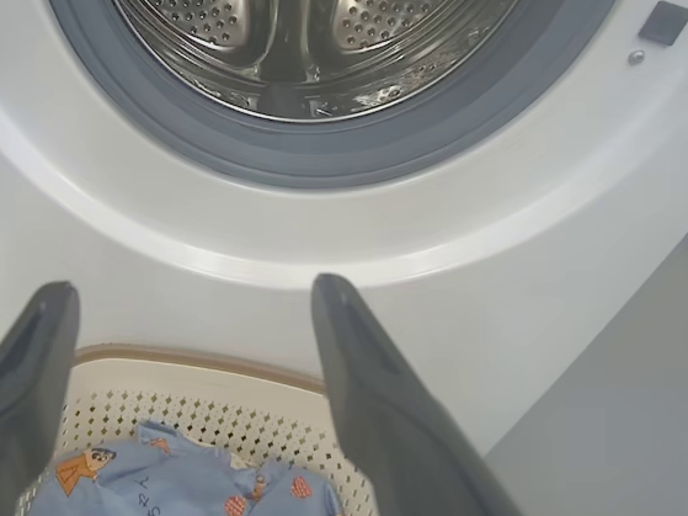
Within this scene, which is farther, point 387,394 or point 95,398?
point 95,398

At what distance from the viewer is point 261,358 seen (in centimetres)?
49.5

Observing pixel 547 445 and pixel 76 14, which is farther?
pixel 547 445

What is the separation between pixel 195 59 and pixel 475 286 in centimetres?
24.9

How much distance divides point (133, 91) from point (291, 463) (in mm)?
343

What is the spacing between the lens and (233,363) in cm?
48.6

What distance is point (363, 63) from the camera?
1.307 feet

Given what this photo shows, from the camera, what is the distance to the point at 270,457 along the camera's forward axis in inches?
21.09

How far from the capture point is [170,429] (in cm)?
50.0

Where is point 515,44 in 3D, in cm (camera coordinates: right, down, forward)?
(9.8, -12.3, 36.8)

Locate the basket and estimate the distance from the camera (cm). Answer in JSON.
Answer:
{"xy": [212, 391], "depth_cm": 49.3}

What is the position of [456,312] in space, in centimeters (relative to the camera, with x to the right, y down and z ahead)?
(7.8, 3.8, 47.7)

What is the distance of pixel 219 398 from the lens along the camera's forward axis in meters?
0.498

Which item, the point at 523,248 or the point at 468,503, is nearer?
the point at 468,503

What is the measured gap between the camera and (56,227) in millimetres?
385

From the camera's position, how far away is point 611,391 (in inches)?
33.19

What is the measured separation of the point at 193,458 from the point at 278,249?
0.177 meters

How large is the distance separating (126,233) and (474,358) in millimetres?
284
